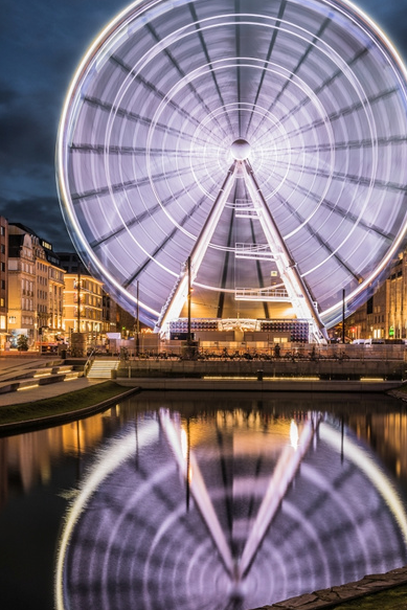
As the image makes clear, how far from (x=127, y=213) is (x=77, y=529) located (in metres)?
32.2

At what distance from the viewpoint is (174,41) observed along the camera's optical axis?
42.5 meters

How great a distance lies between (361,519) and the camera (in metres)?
13.6

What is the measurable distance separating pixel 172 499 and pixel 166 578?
16.6ft

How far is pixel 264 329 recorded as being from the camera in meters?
53.4

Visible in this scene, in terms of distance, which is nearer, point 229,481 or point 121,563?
point 121,563

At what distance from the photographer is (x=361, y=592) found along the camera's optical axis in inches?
322

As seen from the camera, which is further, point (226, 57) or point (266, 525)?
point (226, 57)

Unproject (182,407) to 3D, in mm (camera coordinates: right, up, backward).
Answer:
(-1064, -5252, -36148)

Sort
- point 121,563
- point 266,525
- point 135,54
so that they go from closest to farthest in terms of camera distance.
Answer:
1. point 121,563
2. point 266,525
3. point 135,54

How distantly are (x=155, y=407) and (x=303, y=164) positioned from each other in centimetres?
1936

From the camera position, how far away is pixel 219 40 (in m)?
43.6

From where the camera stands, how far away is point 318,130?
148ft

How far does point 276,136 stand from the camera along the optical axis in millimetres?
45811

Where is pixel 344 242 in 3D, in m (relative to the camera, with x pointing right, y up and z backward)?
(8.99, 3.99, -44.97)

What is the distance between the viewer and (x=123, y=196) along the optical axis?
4333 centimetres

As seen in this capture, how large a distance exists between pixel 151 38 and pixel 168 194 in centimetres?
922

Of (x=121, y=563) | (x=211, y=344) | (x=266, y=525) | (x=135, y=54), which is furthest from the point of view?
(x=211, y=344)

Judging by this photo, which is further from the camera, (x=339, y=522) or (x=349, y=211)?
(x=349, y=211)

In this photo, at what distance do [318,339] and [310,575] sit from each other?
40110 mm

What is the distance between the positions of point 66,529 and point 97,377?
1324 inches

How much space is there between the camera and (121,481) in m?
17.1

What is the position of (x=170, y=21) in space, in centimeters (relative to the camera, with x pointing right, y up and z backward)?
(-193, 1649, -4187)
